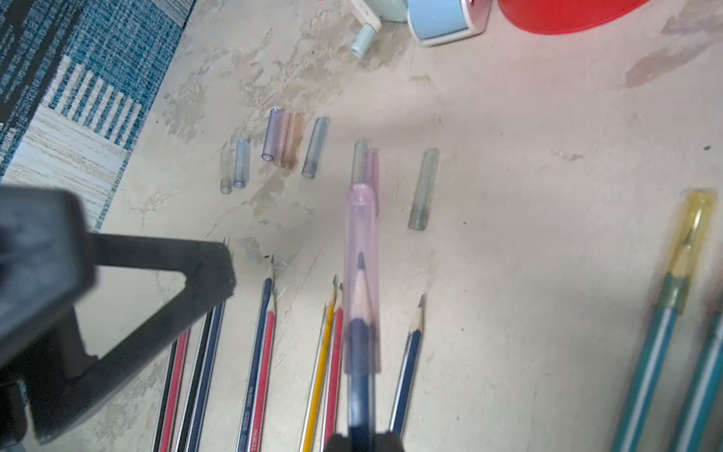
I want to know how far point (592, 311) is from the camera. 16.2 cm
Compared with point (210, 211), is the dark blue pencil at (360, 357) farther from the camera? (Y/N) N
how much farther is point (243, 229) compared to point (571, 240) 14.6 cm
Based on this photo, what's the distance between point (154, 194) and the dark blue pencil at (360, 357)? 42.4 cm
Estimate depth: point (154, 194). 44.1 cm
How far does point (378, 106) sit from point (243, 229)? 14.8 cm
